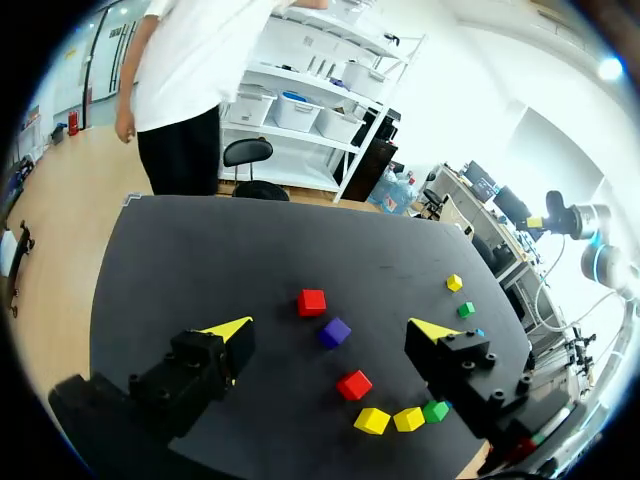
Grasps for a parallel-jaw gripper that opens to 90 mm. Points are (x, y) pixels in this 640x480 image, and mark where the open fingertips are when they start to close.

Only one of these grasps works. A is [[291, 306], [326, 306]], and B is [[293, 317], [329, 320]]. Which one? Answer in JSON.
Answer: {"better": "A", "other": "blocked"}

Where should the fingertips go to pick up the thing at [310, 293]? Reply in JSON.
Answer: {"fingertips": [[305, 289], [313, 324]]}

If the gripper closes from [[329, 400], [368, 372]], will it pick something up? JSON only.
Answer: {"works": true}

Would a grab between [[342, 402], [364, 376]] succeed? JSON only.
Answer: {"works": true}

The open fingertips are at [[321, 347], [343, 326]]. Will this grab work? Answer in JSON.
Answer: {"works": true}

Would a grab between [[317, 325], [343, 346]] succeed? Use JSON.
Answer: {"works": true}

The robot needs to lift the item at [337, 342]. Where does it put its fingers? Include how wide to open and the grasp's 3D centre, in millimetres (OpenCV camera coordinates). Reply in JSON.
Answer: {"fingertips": [[318, 322], [343, 347]], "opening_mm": 52, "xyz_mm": [2, 129, 280]}

